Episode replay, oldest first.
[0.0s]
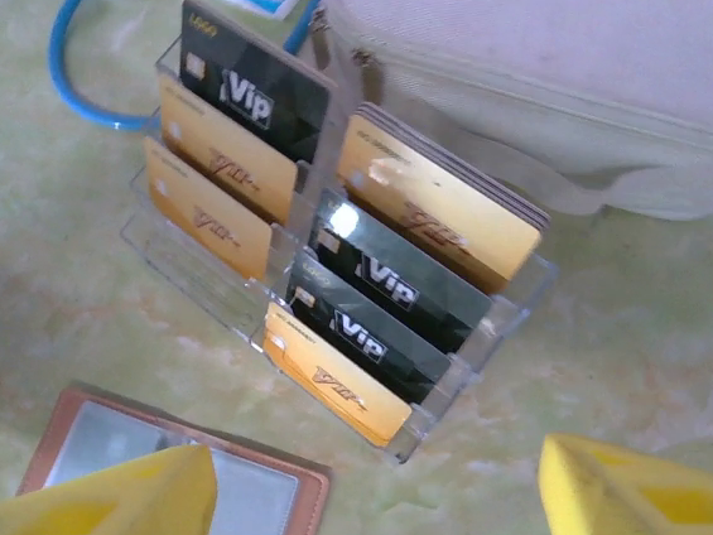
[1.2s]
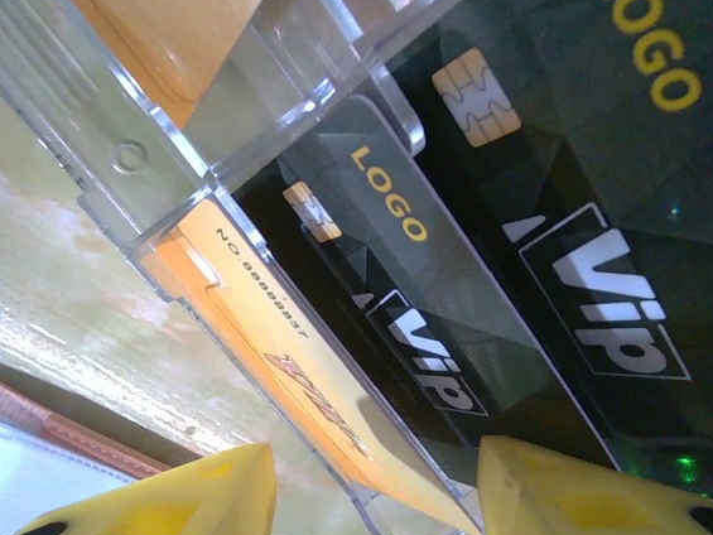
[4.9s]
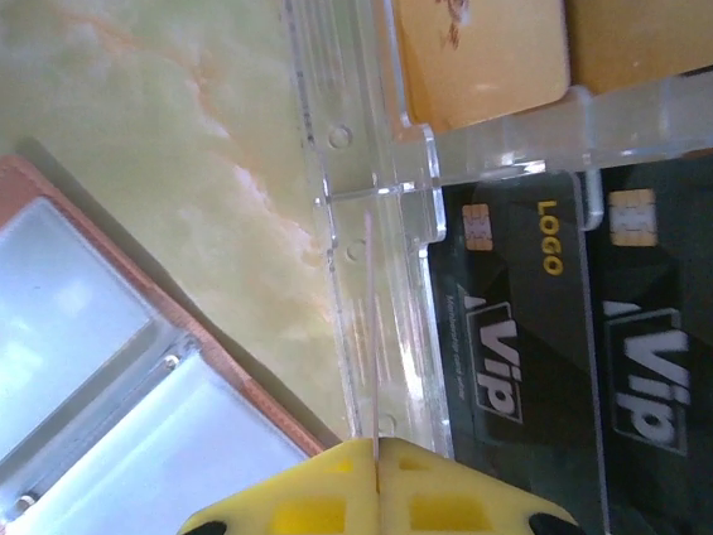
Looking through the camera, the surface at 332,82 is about 6.2 inches away.
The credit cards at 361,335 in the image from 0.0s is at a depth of 9.0 inches.
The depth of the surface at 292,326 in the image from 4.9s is 6.6 inches.
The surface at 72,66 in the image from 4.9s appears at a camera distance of 6.1 inches.
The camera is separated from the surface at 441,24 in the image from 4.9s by 4.1 inches.
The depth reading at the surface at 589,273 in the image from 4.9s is 4.0 inches.
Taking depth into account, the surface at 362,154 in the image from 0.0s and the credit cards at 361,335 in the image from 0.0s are 3.3 inches apart.
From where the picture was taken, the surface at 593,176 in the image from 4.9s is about 3.7 inches away.
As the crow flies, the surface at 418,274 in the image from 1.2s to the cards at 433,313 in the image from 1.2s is 0.3 inches.
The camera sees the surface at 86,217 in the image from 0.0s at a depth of 12.5 inches.
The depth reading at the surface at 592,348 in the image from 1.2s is 2.7 inches.
